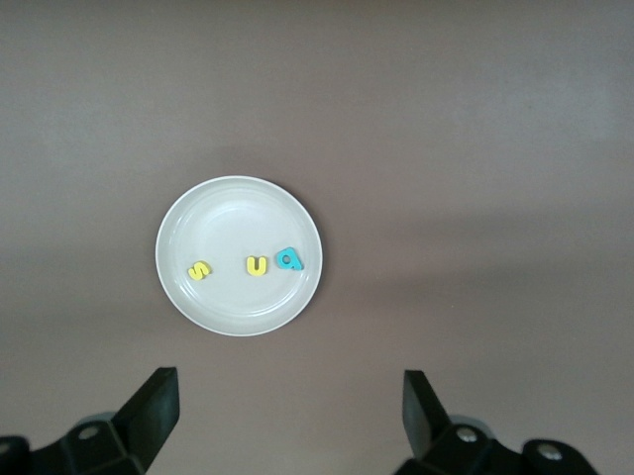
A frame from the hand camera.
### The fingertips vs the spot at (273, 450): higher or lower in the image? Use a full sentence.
In the image, the fingertips appear higher than the spot at (273, 450).

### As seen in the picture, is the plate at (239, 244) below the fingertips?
No.

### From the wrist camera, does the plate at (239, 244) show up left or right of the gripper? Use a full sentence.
To center on the plate at (239, 244), the arm must translate left.

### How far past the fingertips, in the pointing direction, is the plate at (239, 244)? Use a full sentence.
The approach-axis offset between the TCP and the plate at (239, 244) is 12.6 in.

